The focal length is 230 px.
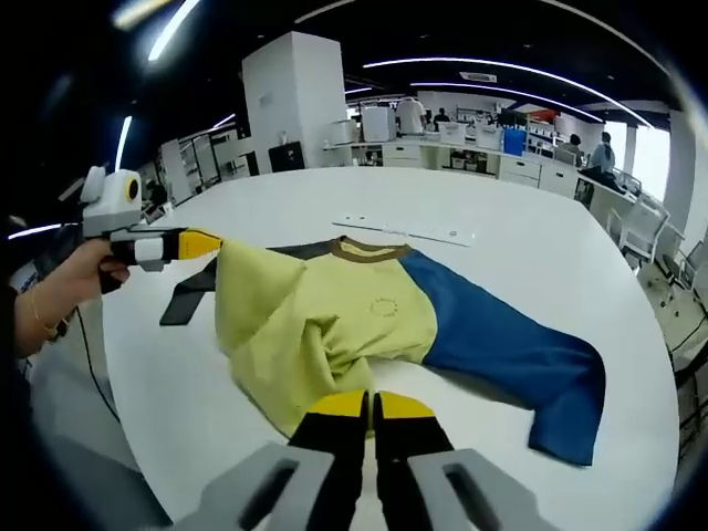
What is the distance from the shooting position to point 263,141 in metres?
2.478

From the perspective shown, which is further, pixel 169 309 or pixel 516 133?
pixel 516 133

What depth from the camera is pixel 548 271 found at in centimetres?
31.2

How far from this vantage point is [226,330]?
20.7 centimetres

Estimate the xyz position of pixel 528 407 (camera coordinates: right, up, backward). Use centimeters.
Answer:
(15.6, -12.0, -16.1)

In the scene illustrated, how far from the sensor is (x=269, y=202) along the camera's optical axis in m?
0.726

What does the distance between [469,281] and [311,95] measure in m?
3.004

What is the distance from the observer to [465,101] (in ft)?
14.315

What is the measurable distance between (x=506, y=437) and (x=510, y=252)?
0.320 metres

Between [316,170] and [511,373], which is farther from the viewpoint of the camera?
[316,170]

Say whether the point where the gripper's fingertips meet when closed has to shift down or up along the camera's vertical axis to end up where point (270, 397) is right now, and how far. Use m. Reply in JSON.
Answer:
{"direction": "down", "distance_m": 0.039}

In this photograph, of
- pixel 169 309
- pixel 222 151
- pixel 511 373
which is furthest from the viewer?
pixel 222 151

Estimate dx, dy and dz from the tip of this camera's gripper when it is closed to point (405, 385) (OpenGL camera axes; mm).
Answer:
(26, -42, -78)

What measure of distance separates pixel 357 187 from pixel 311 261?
45.0cm

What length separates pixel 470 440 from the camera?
151 mm

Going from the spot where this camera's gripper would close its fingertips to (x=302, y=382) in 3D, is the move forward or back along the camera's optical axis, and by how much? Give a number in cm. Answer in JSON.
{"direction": "forward", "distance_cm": 2.9}

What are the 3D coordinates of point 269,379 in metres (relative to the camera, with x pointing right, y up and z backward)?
(-0.077, -0.077, -0.163)

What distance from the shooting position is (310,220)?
540 mm

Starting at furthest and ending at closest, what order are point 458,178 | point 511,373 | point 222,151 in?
point 222,151, point 458,178, point 511,373

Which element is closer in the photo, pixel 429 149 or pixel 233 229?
pixel 233 229

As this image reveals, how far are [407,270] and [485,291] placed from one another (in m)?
0.116

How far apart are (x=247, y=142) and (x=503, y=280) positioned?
12.208 ft

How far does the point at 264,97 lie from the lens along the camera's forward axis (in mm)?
2058

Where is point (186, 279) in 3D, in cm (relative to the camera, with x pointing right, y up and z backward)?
(-37.0, 0.8, -37.7)

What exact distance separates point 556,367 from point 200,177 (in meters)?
6.950

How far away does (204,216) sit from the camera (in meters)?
0.786

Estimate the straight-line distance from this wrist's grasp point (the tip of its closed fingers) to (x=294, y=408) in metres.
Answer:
0.085
